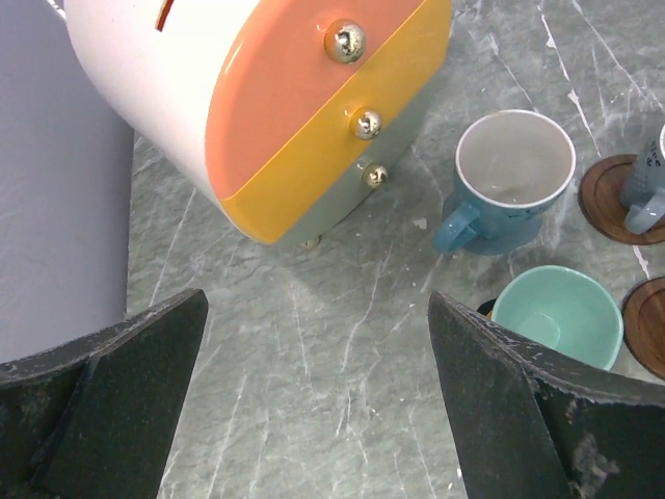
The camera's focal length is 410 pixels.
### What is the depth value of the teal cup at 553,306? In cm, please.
33.7 cm

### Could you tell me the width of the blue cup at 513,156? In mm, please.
70 mm

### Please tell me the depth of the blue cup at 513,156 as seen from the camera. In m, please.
0.336 m

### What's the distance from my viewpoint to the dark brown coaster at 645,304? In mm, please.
338 mm

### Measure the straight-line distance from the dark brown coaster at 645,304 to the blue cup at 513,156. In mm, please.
167 mm

